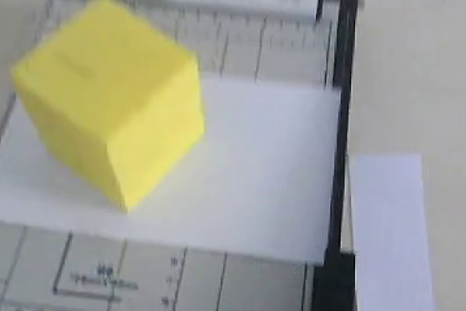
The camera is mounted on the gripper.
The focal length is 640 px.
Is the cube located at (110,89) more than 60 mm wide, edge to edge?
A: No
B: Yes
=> B
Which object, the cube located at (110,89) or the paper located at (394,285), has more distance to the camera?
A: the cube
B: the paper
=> B
